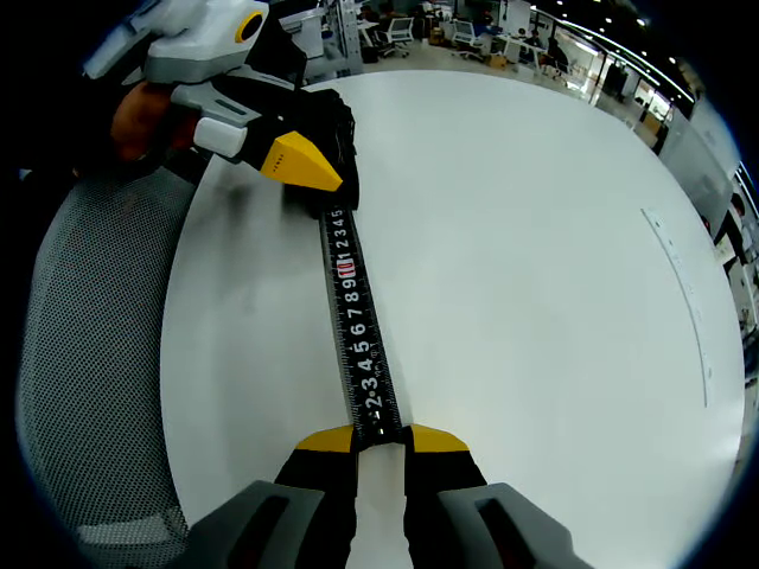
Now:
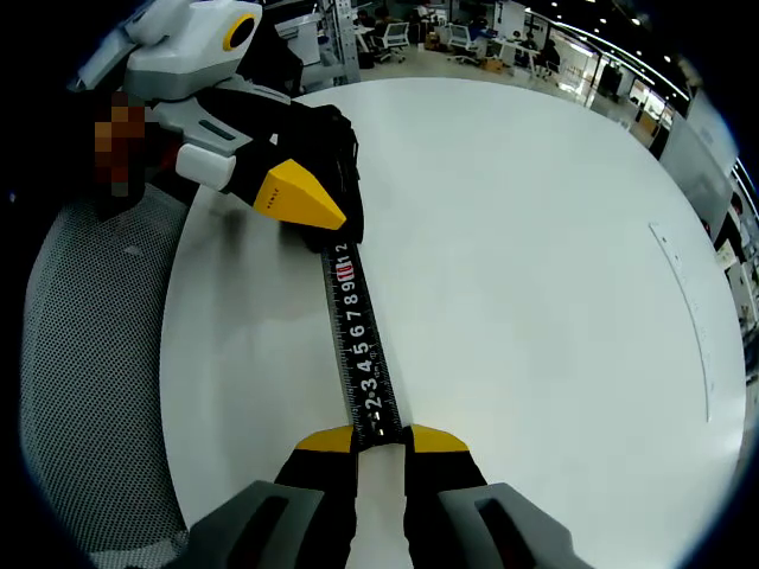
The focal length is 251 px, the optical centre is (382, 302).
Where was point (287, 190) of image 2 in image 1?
[291, 155]
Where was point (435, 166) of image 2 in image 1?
[431, 150]
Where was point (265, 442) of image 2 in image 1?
[257, 399]
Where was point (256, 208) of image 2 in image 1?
[263, 171]
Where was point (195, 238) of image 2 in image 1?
[201, 214]
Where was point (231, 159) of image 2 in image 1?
[243, 130]
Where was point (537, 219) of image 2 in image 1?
[528, 200]
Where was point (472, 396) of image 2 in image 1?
[461, 356]
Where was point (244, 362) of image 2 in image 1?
[243, 321]
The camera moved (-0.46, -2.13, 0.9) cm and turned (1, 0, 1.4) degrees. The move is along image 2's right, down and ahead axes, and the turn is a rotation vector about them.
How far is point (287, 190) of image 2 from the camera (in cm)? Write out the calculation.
Match in image 1: (291, 155)
Lens distortion: too large to triangulate
Estimated depth ≈ 11.6 cm
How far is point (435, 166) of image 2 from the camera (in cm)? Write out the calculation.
Match in image 1: (431, 150)
Lens distortion: too large to triangulate
Estimated depth ≈ 20.9 cm
